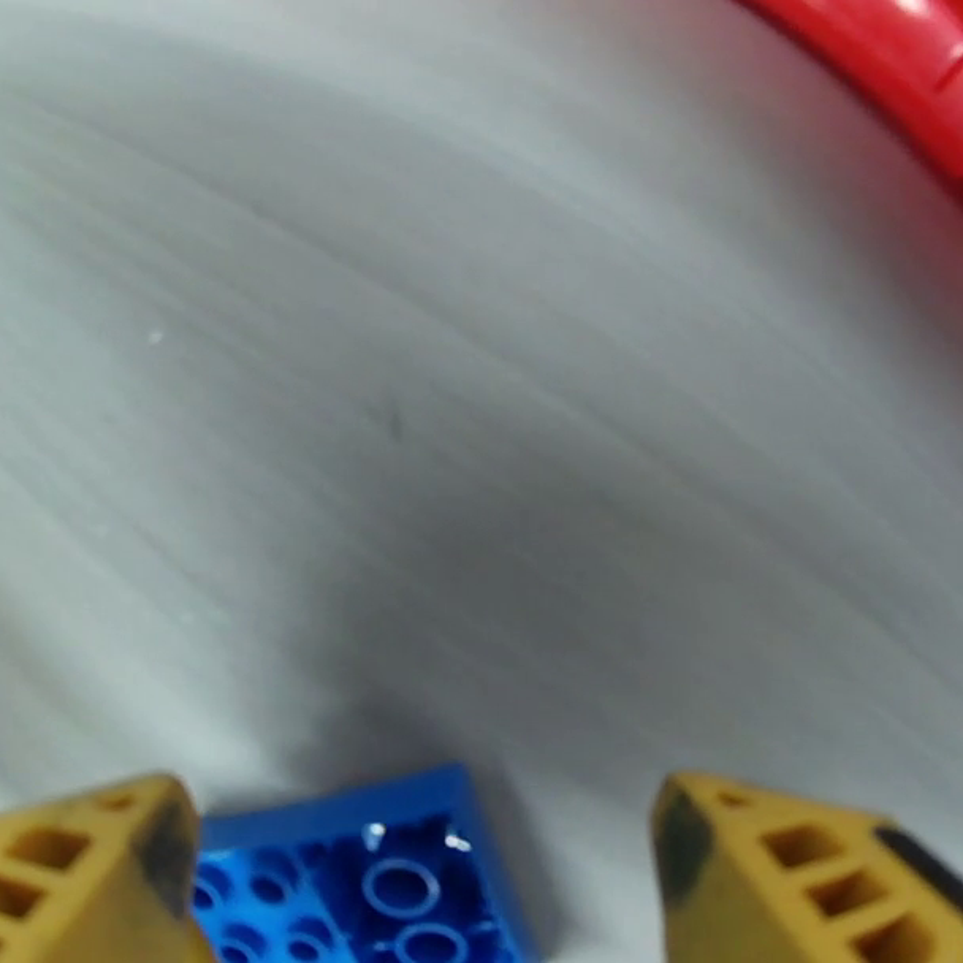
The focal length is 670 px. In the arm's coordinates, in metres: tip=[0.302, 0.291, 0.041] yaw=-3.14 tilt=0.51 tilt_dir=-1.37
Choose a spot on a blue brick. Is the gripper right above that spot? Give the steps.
Blue brick: pixel (357, 881)
Going straight down, the gripper lands at: (460, 750)
Offset right in the picture: about -0.017 m
Offset up in the picture: about -0.024 m
Picture right, in the arm's axes = (cos(yaw), sin(yaw)) = (cos(-3.14), sin(-3.14)) = (-1.000, -0.002)
Picture up, in the arm's axes = (-sin(yaw), cos(yaw)) = (0.002, -1.000)
Move = offset right * picture right + offset up * picture up = -0.017 * (-1.000, -0.002) + (-0.024) * (0.002, -1.000) = (0.017, 0.024) m
New position = tip + move = (0.302, 0.291) + (0.017, 0.024) = (0.319, 0.315) m
Length of the move = sqrt(0.017^2 + 0.024^2) = 0.029 m
Lined up (within 0.02 m)? 0.029 >= 0.02, so no
